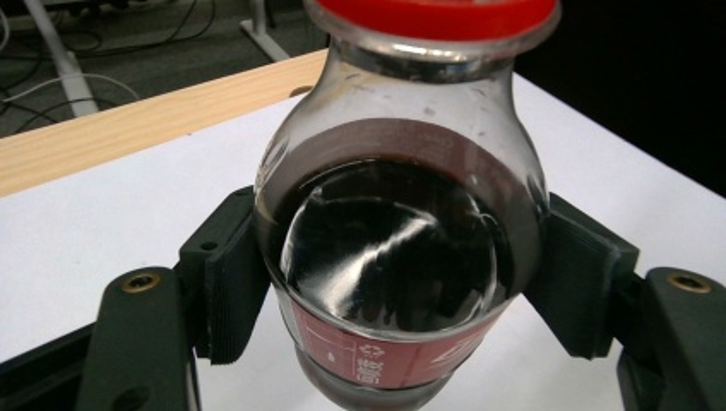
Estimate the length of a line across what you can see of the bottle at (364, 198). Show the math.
True span ≈ 6.3 cm
Endpoints: (255, 192), (547, 210)
Span in the image = √((547 − 255)² + (210 − 192)²) = 293 px
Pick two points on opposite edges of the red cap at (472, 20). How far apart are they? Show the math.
True span ≈ 2.7 cm
Endpoints: (350, 20), (545, 20)
Span in the image = 545 − 350 = 195 px
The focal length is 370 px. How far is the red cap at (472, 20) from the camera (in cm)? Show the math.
Depth = focal length × true span / span in the image = 370 × 2.7 / 195 = 5.1 cm
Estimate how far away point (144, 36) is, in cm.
153.9
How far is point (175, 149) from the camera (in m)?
0.321
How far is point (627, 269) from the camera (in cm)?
7.5
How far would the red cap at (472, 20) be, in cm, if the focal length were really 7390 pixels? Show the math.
Depth = focal length × true span / span in the image = 7390 × 2.7 / 195 = 102.3 cm
